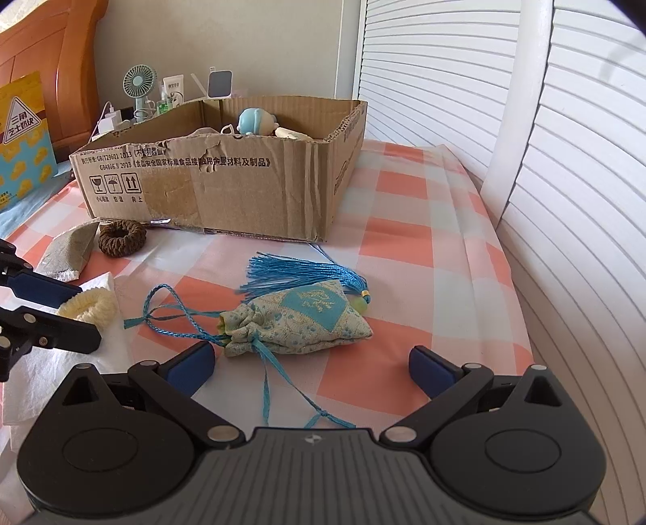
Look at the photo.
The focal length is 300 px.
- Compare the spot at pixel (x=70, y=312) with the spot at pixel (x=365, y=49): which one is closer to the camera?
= spot at pixel (x=70, y=312)
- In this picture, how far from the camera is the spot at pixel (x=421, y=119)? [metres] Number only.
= 0.520
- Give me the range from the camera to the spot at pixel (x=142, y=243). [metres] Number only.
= 0.216
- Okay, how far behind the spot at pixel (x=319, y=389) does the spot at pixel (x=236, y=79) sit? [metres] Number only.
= 0.686
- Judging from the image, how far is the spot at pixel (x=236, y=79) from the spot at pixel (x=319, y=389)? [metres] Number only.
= 1.019
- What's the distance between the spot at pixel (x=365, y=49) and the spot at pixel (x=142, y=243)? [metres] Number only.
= 0.907
